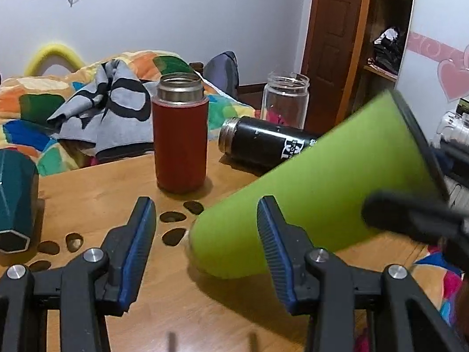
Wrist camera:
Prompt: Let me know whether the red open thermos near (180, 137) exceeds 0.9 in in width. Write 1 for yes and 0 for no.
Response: 1

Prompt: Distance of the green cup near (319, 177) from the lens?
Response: Somewhere near 4.6 in.

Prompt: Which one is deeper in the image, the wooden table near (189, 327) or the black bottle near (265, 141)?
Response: Looks like the black bottle.

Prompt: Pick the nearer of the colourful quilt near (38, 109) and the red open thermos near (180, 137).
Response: The red open thermos is nearer the lens.

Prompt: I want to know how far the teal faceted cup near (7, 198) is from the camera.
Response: The teal faceted cup near (7, 198) sits about 7.6 in away.

